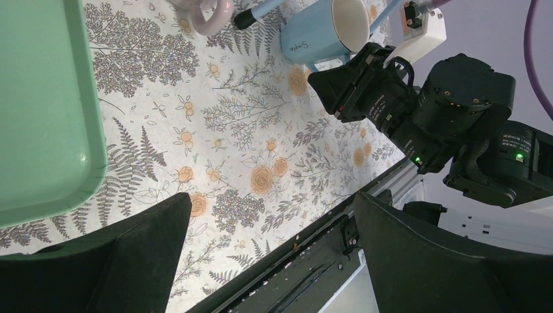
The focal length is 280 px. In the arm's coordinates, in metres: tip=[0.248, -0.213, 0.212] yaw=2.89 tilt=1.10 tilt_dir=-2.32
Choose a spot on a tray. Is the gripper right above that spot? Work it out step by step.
Tray: at (52, 141)
Spot straight below the gripper: (145, 181)
Error right in the image ≈ -0.080 m
Error up in the image ≈ 0.036 m
Image right, in the arm's axes = (cos(yaw), sin(yaw)) = (cos(2.89), sin(2.89)) = (-0.969, 0.249)
Image up, in the arm's axes = (-sin(yaw), cos(yaw)) = (-0.249, -0.969)
Move = error right × image right + error up × image up = -0.080 × (-0.969, 0.249) + 0.036 × (-0.249, -0.969) = (0.069, -0.055) m
Target = tip + move = (0.248, -0.213) + (0.069, -0.055) = (0.317, -0.268) m
Distance to move = √(0.069² + (-0.055)²) = 0.088 m
Lined up (within 0.02 m)? 0.088 ≥ 0.02, so no
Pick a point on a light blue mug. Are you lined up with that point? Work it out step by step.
Light blue mug: at (325, 32)
Spot straight below the gripper: (145, 181)
Error right in the image ≈ 0.183 m
Error up in the image ≈ 0.187 m
Image right, in the arm's axes = (cos(yaw), sin(yaw)) = (cos(2.89), sin(2.89)) = (-0.969, 0.249)
Image up, in the arm's axes = (-sin(yaw), cos(yaw)) = (-0.249, -0.969)
Move = error right × image right + error up × image up = 0.183 × (-0.969, 0.249) + 0.187 × (-0.249, -0.969) = (-0.224, -0.136) m
Target = tip + move = (0.248, -0.213) + (-0.224, -0.136) = (0.024, -0.349) m
Distance to move = √((-0.224)² + (-0.136)²) = 0.262 m
Lined up (within 0.02 m)? 0.262 ≥ 0.02, so no
